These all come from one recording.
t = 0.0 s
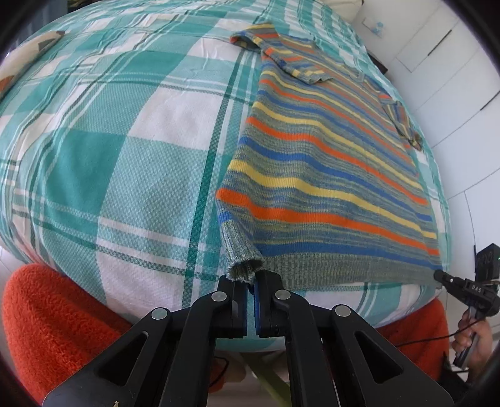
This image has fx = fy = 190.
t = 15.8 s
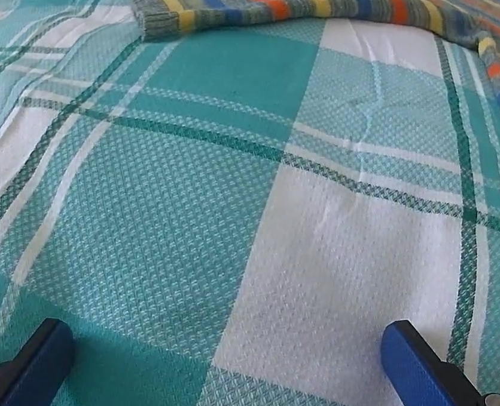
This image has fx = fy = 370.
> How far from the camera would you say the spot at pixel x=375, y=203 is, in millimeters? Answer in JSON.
{"result_mm": 125}
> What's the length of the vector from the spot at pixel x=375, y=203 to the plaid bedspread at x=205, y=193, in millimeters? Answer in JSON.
{"result_mm": 59}
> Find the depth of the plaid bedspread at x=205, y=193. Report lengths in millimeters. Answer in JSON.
{"result_mm": 124}
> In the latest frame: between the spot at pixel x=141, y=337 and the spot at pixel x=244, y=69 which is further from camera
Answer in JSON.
{"result": "spot at pixel x=244, y=69"}
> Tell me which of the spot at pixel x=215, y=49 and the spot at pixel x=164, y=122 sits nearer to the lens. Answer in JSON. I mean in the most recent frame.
{"result": "spot at pixel x=164, y=122"}
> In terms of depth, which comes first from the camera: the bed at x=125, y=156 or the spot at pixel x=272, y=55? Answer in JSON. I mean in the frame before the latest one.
{"result": "bed at x=125, y=156"}
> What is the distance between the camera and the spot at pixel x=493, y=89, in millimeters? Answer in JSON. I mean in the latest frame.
{"result_mm": 180}
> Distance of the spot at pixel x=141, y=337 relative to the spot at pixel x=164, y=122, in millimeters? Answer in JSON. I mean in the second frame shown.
{"result_mm": 86}
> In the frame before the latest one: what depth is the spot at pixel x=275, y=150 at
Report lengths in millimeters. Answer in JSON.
{"result_mm": 170}
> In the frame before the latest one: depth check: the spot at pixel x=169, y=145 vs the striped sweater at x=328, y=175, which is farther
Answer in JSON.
{"result": "striped sweater at x=328, y=175"}
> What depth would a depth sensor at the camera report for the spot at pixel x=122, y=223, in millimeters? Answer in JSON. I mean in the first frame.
{"result_mm": 120}
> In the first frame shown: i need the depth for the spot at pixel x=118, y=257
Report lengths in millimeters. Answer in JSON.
{"result_mm": 118}
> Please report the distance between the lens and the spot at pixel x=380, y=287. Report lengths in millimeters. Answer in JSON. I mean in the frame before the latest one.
{"result_mm": 171}
